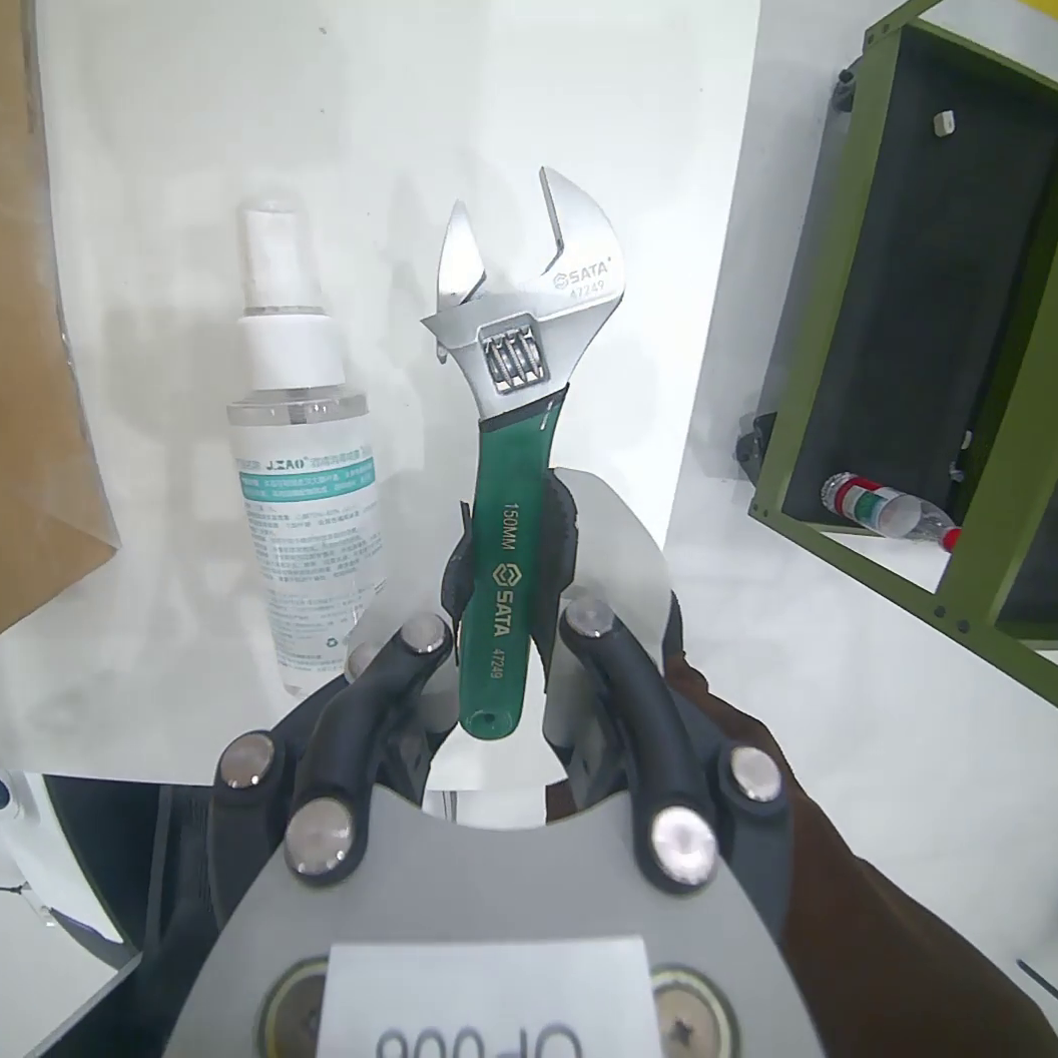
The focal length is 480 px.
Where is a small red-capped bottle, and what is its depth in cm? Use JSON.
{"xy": [883, 505], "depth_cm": 63.4}
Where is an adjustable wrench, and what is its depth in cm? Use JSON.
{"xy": [517, 331], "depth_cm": 10.6}
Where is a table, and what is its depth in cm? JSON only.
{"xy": [639, 102], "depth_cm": 13.7}
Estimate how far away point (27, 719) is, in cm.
19.3
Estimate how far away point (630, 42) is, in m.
0.131
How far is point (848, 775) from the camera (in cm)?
113.6
